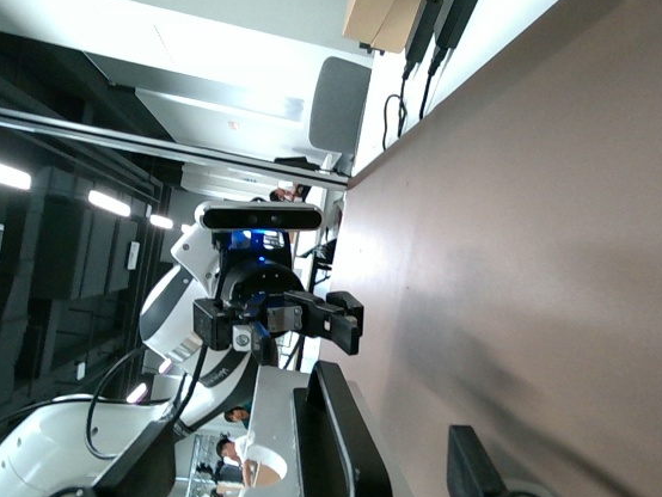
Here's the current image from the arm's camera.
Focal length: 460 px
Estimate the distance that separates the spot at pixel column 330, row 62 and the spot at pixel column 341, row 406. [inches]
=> 83.1 inches
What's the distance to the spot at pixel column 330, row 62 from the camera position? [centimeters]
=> Close to 211.8 centimeters.
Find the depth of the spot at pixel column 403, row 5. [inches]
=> I'd say 32.6 inches.
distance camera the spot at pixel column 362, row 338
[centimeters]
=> It's about 85.7 centimeters away.
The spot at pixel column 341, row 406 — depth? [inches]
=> 8.5 inches or so.
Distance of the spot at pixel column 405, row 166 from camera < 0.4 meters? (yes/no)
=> no
